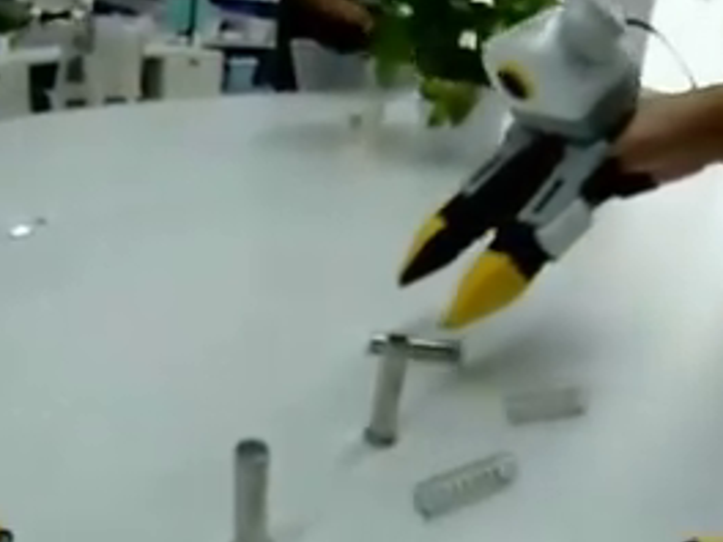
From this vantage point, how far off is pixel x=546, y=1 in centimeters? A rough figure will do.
about 80 centimetres
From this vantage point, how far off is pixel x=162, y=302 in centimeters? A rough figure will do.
about 39 centimetres
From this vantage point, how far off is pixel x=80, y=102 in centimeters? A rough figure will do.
about 255 centimetres
